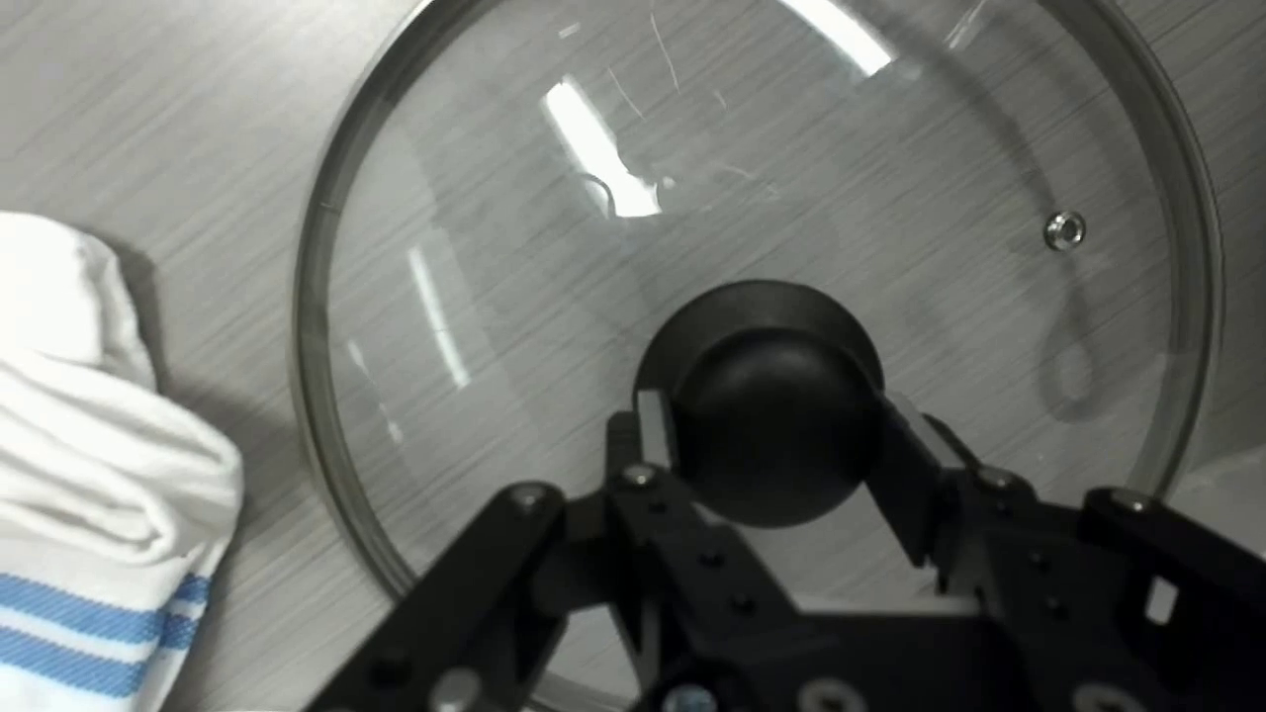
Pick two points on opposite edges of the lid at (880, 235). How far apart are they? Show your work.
True span ≈ 25.5 cm
Edges: (296, 313), (1208, 192)
Span in pixels = √((1208 − 296)² + (313 − 192)²) = 920 px
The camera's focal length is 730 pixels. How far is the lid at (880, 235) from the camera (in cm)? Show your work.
Depth = focal length × true span ÷ span in pixels = 730 × 25.5 ÷ 920 = 20.2 cm
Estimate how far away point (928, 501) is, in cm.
13.4
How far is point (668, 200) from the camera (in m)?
0.209
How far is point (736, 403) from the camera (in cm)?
15.0
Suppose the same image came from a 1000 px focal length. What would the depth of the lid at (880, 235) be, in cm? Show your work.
Depth = focal length × true span ÷ span in pixels = 1000 × 25.5 ÷ 920 = 27.7 cm
